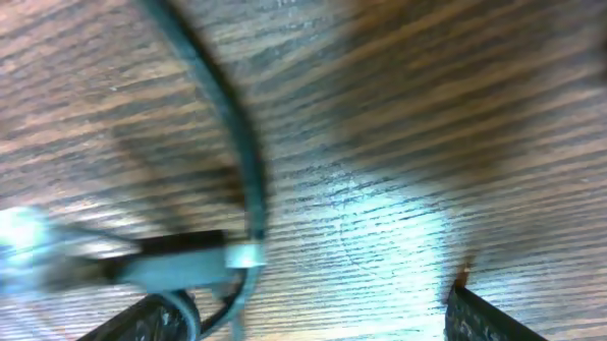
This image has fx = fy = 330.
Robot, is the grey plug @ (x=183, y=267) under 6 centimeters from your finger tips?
Yes.

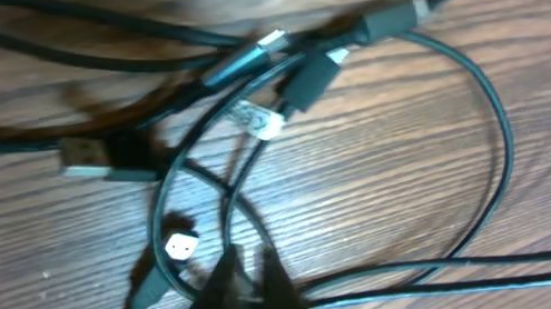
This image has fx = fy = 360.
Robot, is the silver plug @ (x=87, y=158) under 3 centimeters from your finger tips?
No.

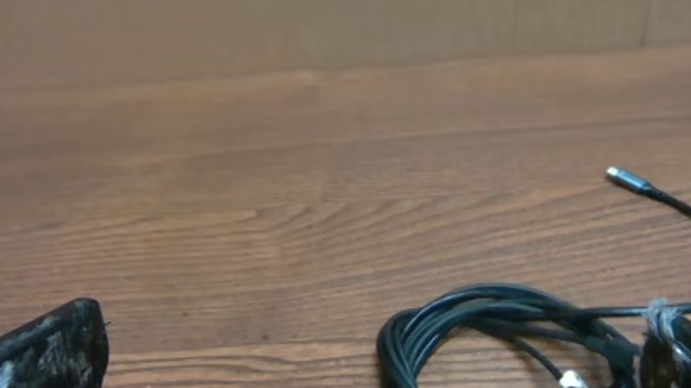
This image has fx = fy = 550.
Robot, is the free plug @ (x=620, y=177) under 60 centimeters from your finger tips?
Yes.

